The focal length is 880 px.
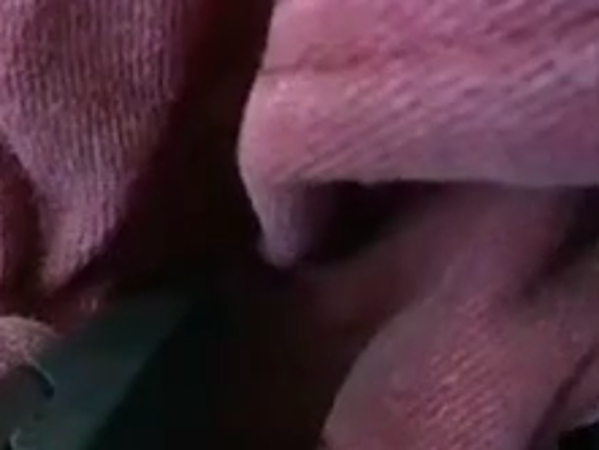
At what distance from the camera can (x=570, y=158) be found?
6.0cm

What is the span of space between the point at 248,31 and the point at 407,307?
30 millimetres

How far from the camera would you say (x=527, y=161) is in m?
0.061

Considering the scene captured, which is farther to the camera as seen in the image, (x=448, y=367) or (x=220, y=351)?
(x=220, y=351)

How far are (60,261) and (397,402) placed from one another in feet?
0.117

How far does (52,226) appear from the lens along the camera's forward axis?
86 mm

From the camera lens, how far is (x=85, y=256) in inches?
3.40

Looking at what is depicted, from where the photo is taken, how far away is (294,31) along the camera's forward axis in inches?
2.66

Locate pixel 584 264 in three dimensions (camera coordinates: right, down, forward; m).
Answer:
(0.023, 0.003, 0.072)

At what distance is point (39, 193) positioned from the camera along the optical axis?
85mm

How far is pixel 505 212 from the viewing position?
0.071 meters

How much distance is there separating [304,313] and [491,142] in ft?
0.113

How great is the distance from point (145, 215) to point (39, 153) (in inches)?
0.47

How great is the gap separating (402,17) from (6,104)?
0.039 m

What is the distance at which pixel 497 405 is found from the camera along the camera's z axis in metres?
0.071

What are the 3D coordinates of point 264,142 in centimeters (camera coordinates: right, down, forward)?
(-0.3, -0.7, 7.0)

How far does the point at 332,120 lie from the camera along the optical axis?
0.065 meters

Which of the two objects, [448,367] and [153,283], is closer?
[448,367]

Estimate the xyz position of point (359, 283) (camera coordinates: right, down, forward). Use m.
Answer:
(0.006, 0.005, 0.084)
